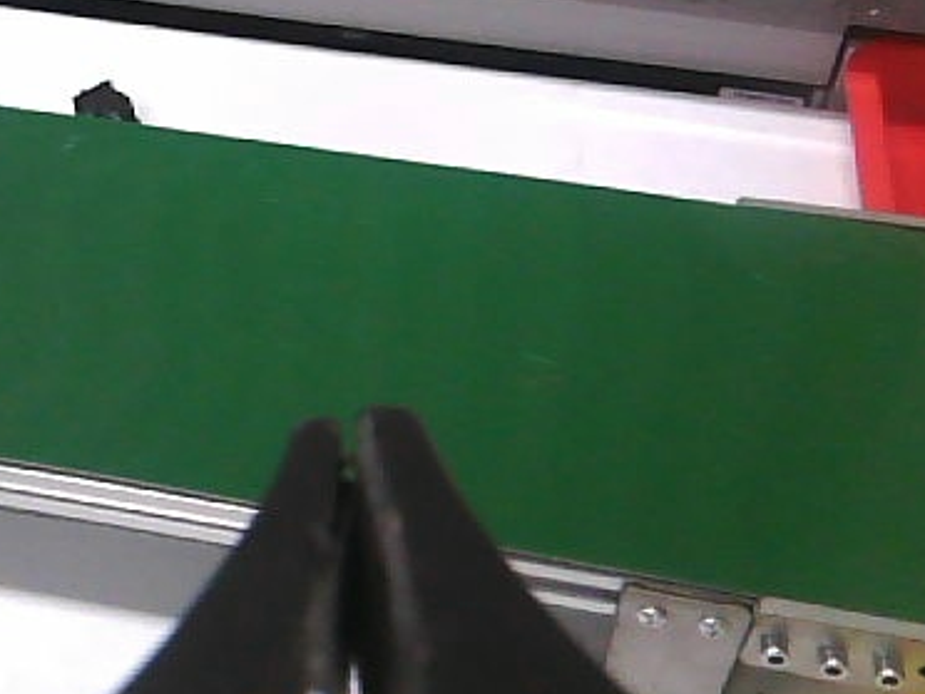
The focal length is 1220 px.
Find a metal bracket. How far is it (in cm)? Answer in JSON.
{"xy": [675, 640], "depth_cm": 32.4}
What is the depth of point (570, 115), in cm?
55.4
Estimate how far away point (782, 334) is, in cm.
37.6
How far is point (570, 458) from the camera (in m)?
0.34
